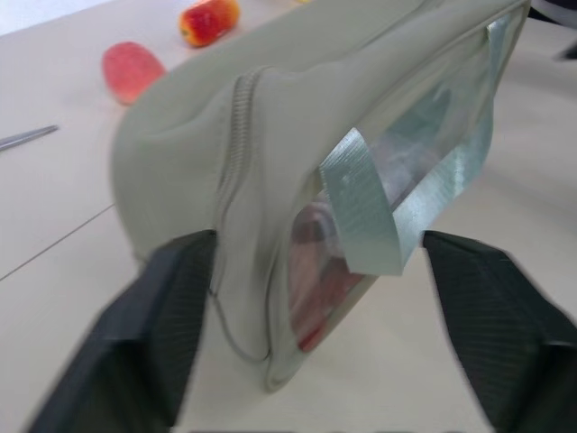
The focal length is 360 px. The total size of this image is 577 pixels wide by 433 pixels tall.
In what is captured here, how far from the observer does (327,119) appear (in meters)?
0.106

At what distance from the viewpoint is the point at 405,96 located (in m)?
0.139

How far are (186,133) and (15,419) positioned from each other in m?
0.181

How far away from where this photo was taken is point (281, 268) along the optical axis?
12.0 centimetres

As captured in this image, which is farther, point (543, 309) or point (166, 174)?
point (166, 174)

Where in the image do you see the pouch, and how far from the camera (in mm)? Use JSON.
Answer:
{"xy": [271, 162], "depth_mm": 106}

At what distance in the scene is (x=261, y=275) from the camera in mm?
120

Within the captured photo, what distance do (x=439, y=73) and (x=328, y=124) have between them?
3.20 inches

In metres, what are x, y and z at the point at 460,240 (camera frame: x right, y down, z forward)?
(0.044, 0.006, 0.091)

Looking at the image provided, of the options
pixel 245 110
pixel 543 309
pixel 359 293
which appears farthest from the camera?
pixel 359 293

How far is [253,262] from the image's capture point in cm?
11.7

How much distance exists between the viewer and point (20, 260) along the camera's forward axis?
24.8cm

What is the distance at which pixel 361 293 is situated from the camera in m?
0.216

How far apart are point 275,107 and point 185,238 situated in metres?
0.046

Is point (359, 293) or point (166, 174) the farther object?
point (359, 293)

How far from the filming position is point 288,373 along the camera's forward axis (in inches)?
7.21

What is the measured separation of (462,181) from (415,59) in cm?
10.5

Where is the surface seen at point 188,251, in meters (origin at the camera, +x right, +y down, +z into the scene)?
(-0.024, 0.008, 0.086)
